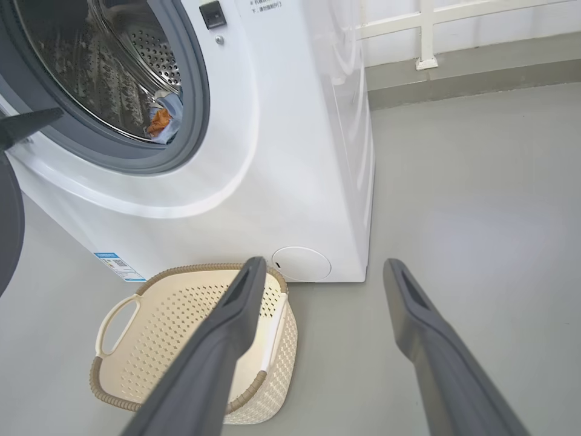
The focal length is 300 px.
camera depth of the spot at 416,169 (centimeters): 73.7
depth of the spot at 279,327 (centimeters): 38.8
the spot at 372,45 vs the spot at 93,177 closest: spot at 93,177
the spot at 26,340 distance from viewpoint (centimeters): 74.9
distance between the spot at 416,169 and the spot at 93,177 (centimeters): 68.8
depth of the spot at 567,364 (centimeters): 36.0
